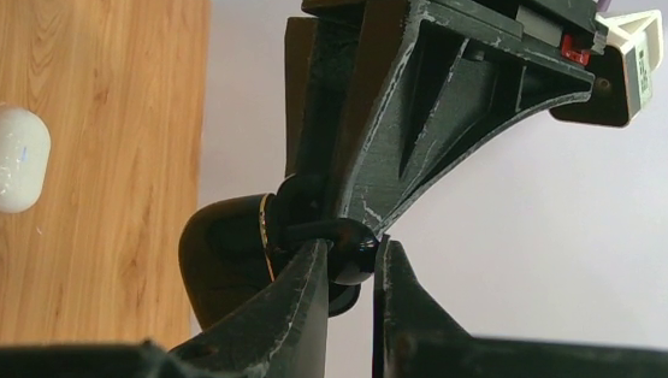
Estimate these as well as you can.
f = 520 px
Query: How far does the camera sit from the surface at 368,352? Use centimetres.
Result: 60.9 centimetres
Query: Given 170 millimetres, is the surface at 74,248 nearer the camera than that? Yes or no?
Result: no
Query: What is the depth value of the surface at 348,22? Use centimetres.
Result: 17.0 centimetres
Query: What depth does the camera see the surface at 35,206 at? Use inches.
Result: 14.7 inches
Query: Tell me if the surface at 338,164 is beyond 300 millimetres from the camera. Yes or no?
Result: no
